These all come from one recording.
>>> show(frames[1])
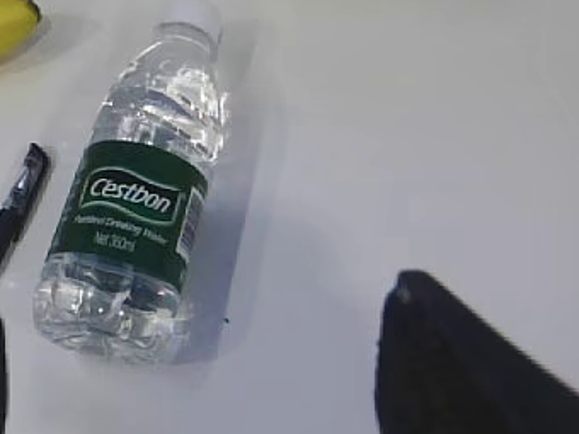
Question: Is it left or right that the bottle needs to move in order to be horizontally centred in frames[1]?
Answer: right

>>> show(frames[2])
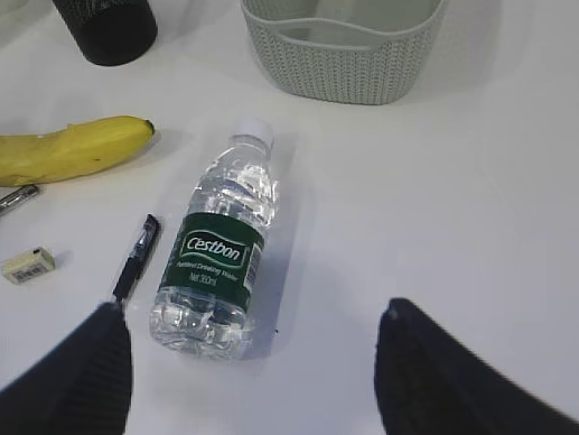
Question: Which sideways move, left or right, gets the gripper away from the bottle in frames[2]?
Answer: right

